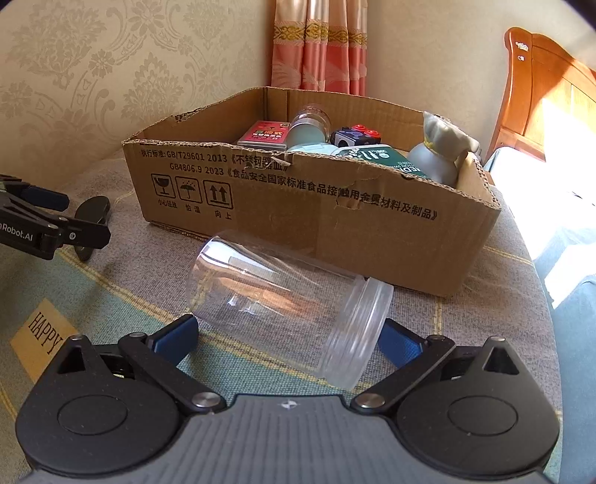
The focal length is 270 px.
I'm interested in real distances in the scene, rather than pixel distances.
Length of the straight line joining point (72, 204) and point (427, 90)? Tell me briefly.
About 142.1 centimetres apart.
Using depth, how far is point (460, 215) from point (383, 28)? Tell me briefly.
Just about 133.9 centimetres.
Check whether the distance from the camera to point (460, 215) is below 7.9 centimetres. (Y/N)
N.
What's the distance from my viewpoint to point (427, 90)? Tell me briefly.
It's 103.9 centimetres away.
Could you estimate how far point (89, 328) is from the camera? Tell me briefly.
14.6 centimetres, roughly.
